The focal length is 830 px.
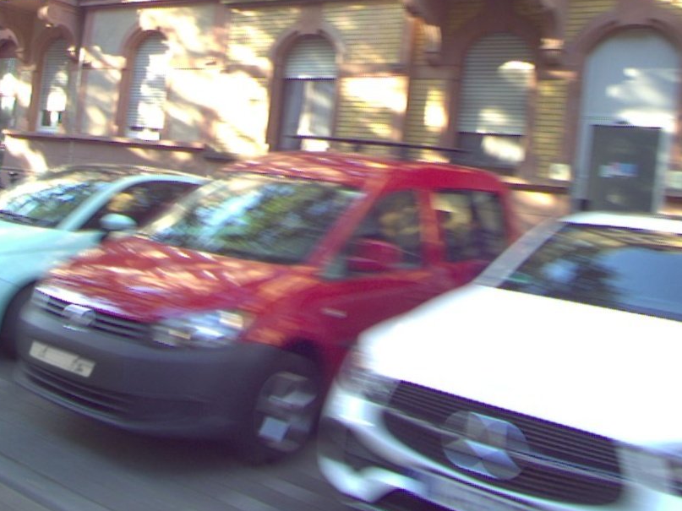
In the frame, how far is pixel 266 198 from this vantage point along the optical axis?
6.66m

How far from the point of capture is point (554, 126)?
447 inches

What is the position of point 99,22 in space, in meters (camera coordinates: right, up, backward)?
(-4.98, 4.62, -16.69)

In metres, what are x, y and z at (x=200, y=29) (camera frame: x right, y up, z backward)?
(-2.60, 4.02, -15.04)

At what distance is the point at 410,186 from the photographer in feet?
19.1

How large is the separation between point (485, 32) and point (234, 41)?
15.5 feet

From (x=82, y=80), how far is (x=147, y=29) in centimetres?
204

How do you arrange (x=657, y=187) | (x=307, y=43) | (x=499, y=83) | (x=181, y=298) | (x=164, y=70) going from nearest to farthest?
(x=181, y=298) → (x=657, y=187) → (x=499, y=83) → (x=307, y=43) → (x=164, y=70)

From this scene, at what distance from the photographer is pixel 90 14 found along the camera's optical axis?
55.5ft

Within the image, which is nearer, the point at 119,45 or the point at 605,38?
the point at 605,38

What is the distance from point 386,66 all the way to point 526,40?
2177mm

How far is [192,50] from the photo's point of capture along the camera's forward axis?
15148 millimetres

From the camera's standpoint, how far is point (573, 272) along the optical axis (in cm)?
545

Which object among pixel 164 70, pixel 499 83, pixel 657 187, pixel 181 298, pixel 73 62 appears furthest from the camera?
pixel 73 62

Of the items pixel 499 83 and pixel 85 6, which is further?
pixel 85 6

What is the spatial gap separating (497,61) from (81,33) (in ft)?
31.1

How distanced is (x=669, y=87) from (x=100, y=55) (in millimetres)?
11026

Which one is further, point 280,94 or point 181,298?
point 280,94

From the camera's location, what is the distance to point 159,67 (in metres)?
16.0

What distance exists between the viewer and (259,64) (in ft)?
46.7

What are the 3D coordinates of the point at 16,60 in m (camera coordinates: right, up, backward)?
(-7.37, 4.26, -18.38)

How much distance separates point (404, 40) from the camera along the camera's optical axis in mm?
12563

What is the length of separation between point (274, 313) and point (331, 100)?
976cm
